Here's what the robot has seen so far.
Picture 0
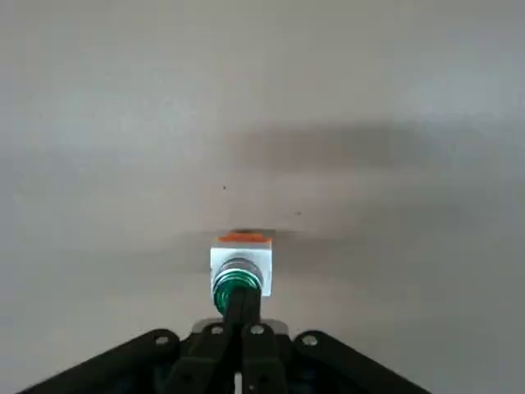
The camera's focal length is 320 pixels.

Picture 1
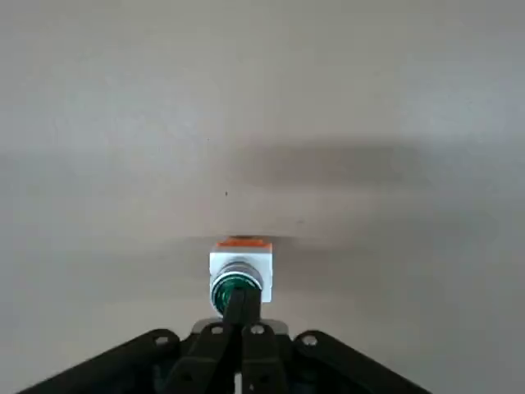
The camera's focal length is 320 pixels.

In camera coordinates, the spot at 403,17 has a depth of 19.9 centimeters.
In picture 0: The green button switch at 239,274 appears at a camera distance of 17.0 centimeters.
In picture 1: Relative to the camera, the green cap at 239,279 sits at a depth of 16.9 centimeters.
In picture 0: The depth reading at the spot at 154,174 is 21.9 centimeters.
